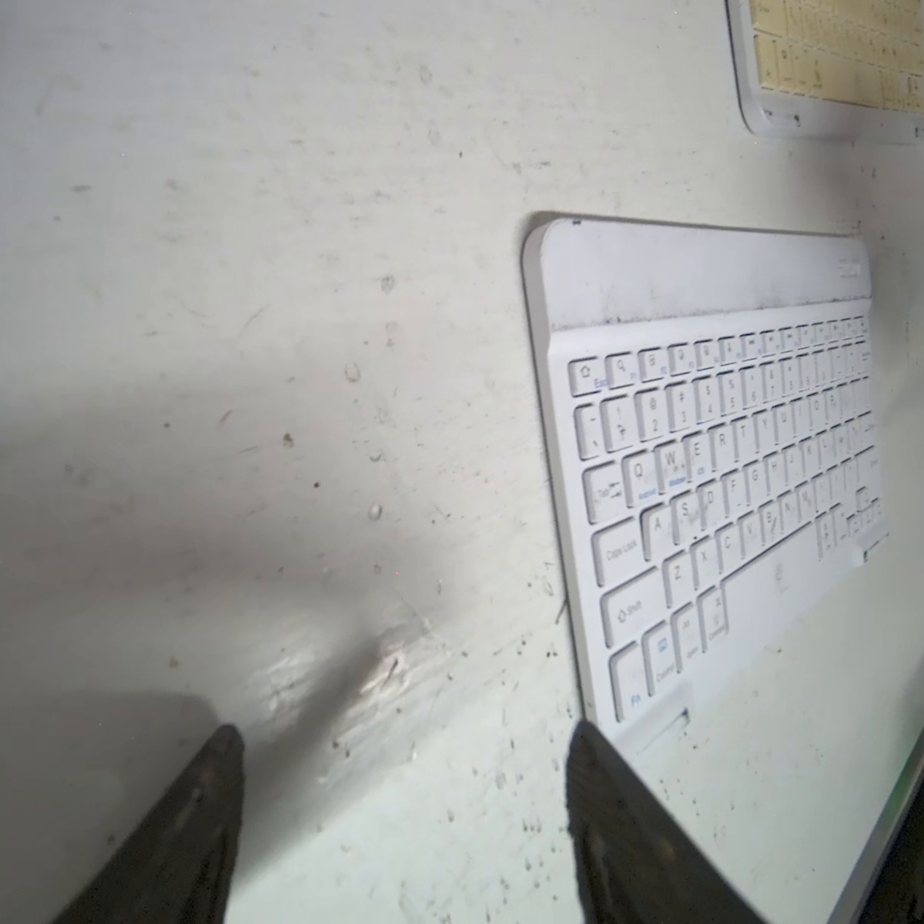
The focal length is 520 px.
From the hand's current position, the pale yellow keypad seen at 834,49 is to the right.
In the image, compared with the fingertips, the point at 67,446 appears higher.
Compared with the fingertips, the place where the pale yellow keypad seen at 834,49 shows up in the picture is higher.
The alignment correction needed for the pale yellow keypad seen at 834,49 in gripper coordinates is 8 in right and 5 in up.
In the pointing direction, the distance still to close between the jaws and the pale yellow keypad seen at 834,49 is 9 in.
